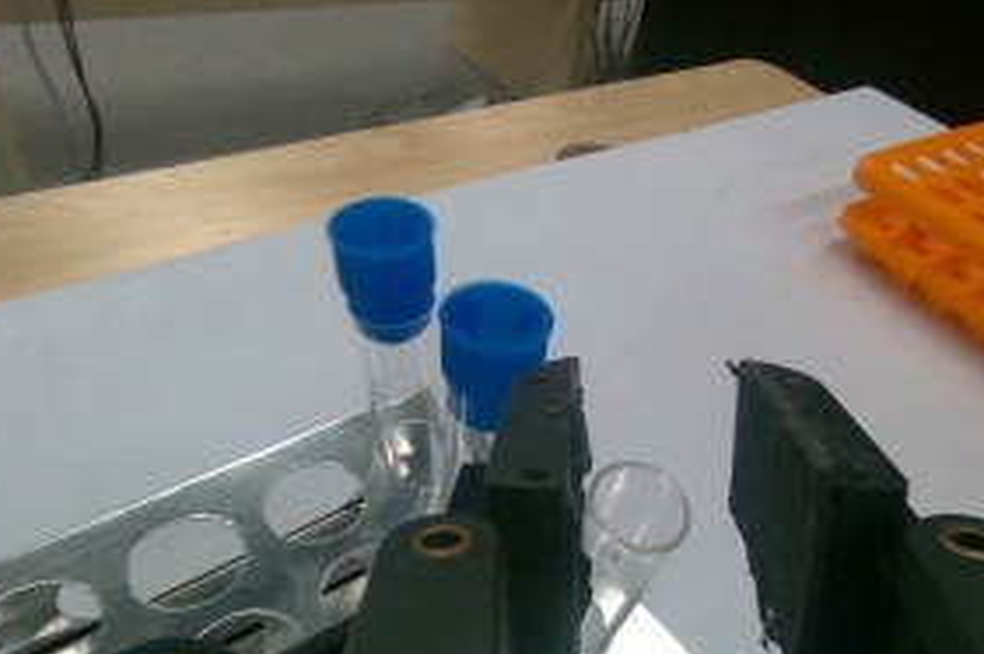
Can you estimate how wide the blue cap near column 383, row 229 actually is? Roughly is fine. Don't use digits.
Fourteen millimetres.

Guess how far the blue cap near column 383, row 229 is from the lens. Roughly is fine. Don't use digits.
One hundred seventeen millimetres.

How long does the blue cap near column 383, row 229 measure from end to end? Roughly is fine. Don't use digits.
Twenty-three millimetres.

